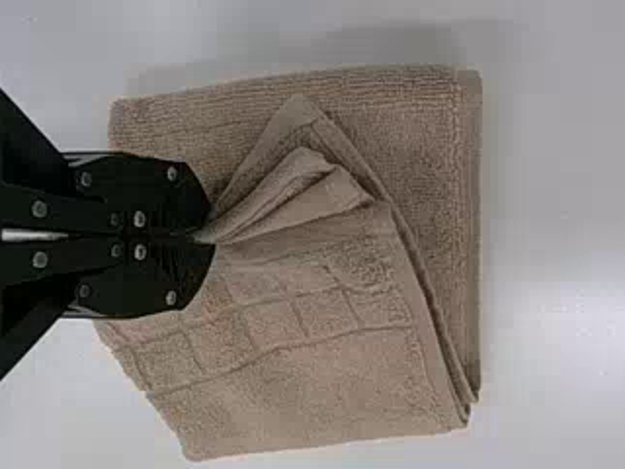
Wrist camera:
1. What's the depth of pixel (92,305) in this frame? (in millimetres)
136 millimetres
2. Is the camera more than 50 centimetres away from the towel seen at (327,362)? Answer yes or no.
no
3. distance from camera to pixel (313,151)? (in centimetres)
20.0 centimetres
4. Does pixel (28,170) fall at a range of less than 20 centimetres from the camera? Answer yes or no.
yes
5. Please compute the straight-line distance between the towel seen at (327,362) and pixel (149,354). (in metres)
0.099 metres
